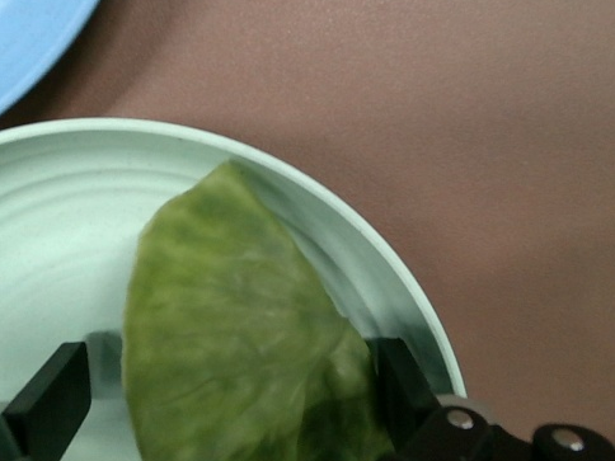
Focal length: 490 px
Report fingertip-to-green lettuce at column 240, row 343 range. Measure in m. No need to be exact. Just the number.

0.04

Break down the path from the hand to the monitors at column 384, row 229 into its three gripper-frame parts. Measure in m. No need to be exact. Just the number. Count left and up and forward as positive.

Monitors not found.

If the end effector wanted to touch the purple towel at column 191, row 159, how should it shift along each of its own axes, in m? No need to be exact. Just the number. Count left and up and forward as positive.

Purple towel not found.

